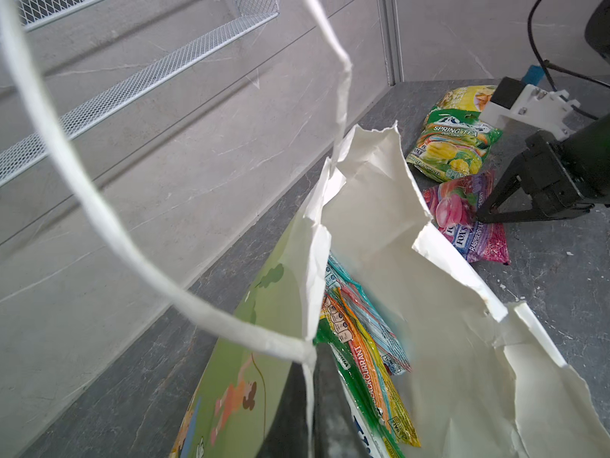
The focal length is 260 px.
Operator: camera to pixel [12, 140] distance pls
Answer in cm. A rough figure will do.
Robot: Pixel [12, 140] sits about 32 centimetres away.
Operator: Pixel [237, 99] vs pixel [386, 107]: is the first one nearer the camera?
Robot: Yes.
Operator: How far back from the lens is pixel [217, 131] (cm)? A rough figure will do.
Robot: 48 centimetres or so.
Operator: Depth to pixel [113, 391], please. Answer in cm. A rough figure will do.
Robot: Estimated at 42 centimetres.
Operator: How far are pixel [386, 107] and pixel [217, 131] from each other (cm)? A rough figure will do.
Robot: The distance is about 44 centimetres.
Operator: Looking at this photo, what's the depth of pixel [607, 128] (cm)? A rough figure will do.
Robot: Pixel [607, 128] sits about 19 centimetres away.
